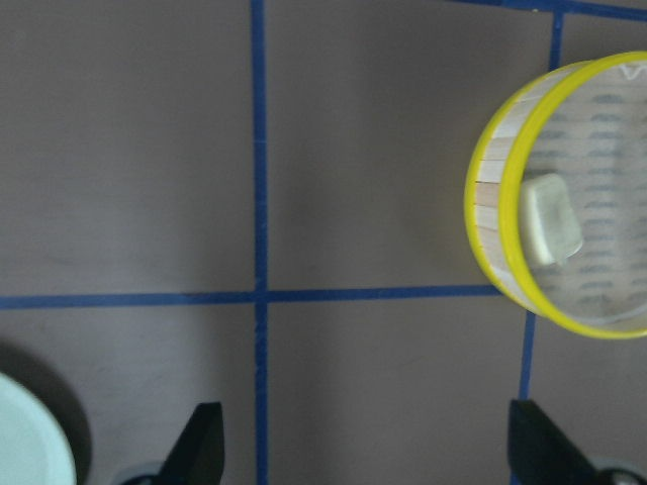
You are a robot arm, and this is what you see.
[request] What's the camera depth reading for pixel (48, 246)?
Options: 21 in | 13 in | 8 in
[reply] 13 in
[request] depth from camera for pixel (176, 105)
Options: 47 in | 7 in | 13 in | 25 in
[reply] 13 in
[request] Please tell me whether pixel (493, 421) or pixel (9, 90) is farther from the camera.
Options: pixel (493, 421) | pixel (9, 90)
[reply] pixel (493, 421)
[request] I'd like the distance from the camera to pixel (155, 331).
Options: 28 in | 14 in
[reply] 14 in
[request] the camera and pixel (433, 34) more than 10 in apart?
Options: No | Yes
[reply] Yes
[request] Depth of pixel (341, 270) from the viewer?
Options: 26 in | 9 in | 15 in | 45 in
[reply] 15 in
